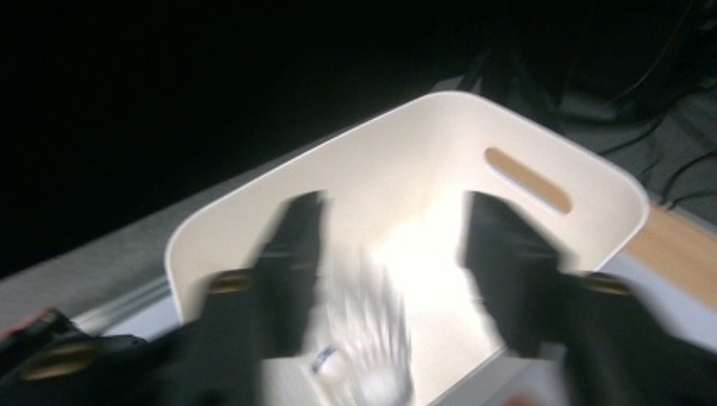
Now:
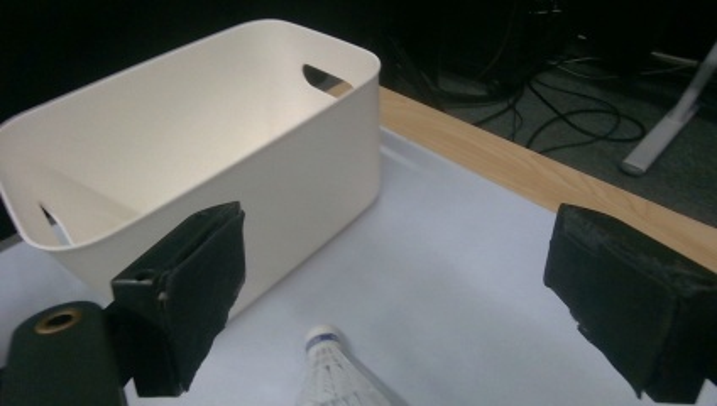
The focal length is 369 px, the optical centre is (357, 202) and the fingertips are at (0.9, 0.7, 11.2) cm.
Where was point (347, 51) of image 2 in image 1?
[572, 157]
